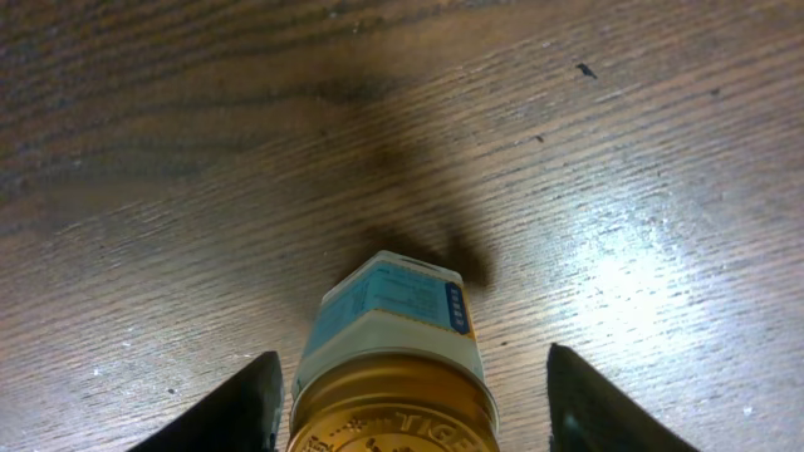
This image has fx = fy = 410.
Operator: Is the blue-and-white label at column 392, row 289 farther from the gripper's fingertips than 40 mm, taking the shortest straight path?
Robot: No
Operator: Please state how far the gold lid at column 395, row 402 has to travel left/right, up/down and forward/back, in directions relative to the camera, to get to the blue-and-white label at column 392, row 289.
Robot: Left 1 mm, up 16 mm, forward 25 mm
